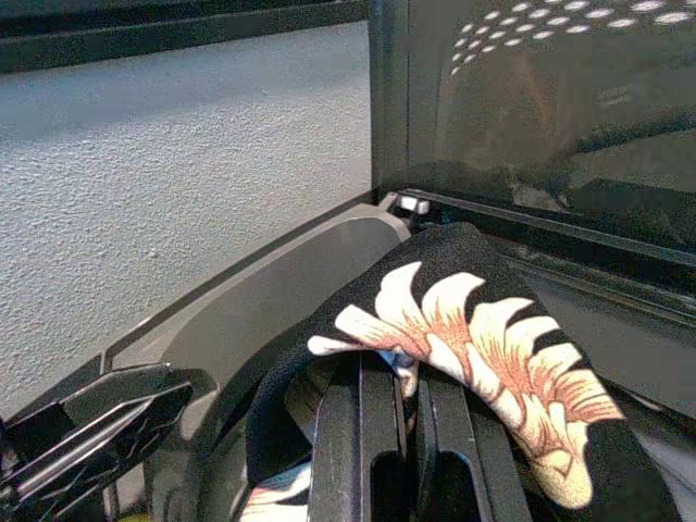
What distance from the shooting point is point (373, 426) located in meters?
0.070

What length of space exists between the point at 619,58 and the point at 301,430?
0.870ft

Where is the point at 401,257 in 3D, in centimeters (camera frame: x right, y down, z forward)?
(1.1, 0.0, 9.2)

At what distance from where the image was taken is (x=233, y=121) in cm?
46.7

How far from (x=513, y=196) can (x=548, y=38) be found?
10.9cm

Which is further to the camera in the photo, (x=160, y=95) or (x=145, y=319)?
(x=160, y=95)

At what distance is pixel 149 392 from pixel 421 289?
14.8cm

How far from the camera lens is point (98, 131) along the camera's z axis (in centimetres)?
38.9

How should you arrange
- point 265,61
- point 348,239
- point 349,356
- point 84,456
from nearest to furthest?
point 349,356 → point 84,456 → point 348,239 → point 265,61

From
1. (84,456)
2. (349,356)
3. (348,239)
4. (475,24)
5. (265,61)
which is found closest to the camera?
(349,356)

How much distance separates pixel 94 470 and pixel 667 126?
320 millimetres

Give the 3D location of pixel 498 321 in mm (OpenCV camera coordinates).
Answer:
(26, 11, 75)

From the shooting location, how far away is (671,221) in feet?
0.864

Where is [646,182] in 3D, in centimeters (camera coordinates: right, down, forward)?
(18.0, -4.4, 26.4)

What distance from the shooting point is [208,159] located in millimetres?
463

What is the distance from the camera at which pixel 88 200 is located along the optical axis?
0.401m

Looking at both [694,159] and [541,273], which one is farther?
[541,273]

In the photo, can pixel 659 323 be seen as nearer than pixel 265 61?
Yes

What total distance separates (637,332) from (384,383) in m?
0.254

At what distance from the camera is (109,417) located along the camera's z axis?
17.3 centimetres

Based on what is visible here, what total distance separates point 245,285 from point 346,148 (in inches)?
11.79

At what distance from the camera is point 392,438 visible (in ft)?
0.224

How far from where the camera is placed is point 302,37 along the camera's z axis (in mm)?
487
